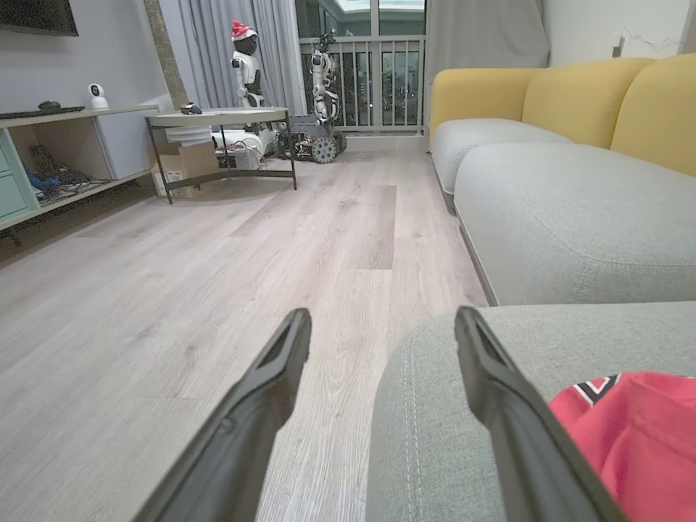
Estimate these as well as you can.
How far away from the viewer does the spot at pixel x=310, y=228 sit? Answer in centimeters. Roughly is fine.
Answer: 165 cm
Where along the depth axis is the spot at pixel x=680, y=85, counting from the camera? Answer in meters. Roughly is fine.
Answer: 1.01 m
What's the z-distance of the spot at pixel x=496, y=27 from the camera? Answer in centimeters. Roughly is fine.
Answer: 289 cm
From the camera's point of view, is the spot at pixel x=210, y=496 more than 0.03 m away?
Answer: yes
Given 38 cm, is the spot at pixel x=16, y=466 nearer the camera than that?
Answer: no
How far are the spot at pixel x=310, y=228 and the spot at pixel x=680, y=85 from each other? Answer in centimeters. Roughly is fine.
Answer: 141 cm
